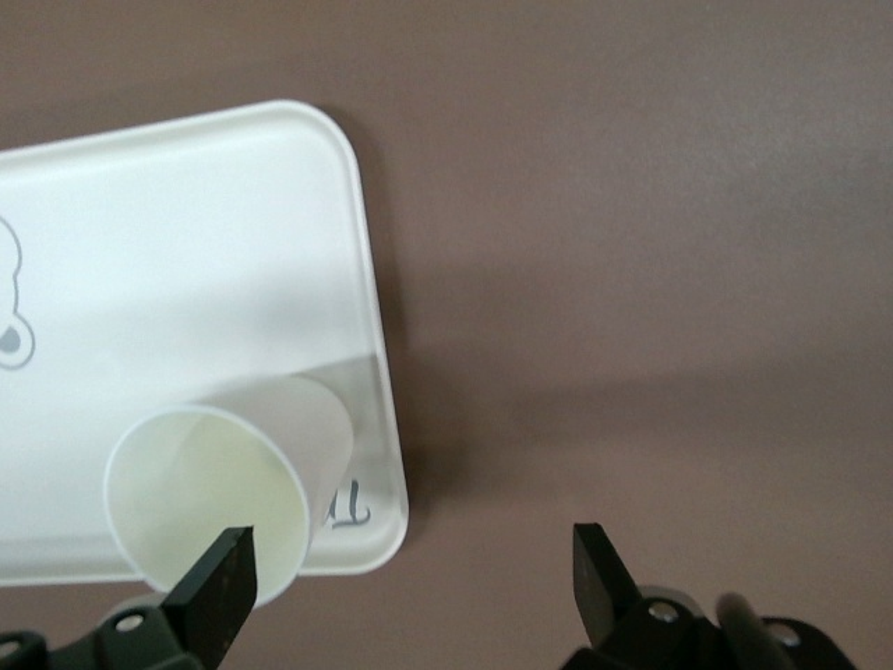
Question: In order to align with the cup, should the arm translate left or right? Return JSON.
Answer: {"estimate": "left"}

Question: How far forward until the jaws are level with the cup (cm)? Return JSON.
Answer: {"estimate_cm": 10.1}

